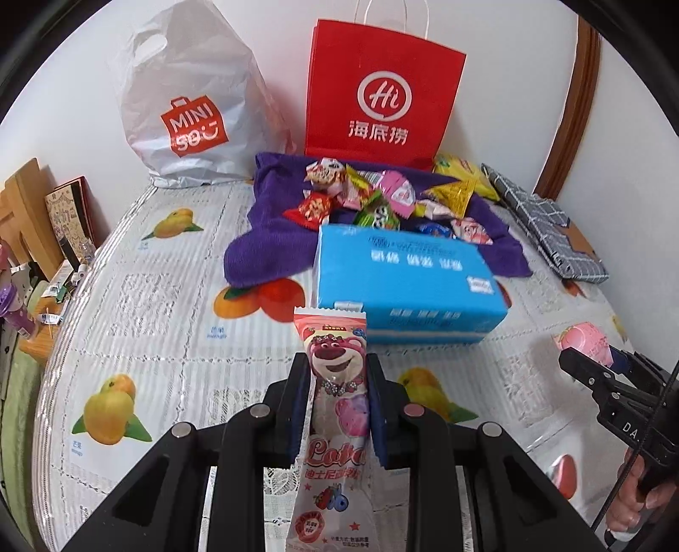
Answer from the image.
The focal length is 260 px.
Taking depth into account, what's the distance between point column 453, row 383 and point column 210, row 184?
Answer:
42.7 cm
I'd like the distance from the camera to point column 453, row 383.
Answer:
19.3 cm
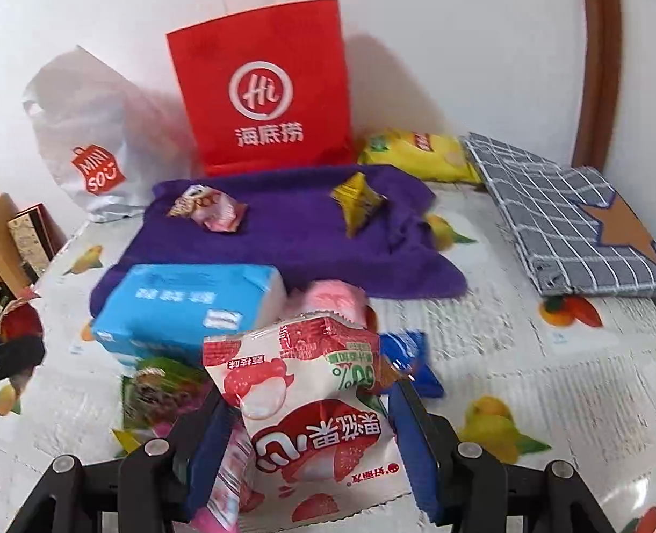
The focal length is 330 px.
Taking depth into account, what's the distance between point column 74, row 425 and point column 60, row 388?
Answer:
5.9 cm
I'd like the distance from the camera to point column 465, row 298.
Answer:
29.3 cm
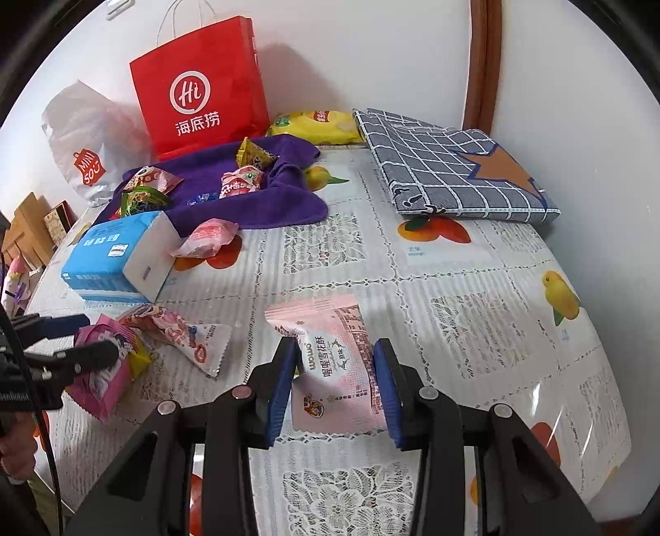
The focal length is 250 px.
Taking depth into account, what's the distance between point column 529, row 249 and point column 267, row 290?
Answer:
29.4 cm
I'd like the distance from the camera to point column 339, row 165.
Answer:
35.3 cm
